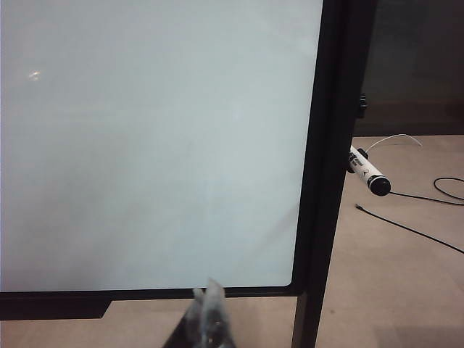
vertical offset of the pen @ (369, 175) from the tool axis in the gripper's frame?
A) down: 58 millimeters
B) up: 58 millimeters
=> A
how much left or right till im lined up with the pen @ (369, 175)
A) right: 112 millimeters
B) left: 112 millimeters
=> A
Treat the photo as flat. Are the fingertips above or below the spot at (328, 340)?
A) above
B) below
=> A
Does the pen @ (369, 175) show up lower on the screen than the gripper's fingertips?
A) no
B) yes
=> A
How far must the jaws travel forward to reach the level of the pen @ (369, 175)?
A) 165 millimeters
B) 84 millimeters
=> A
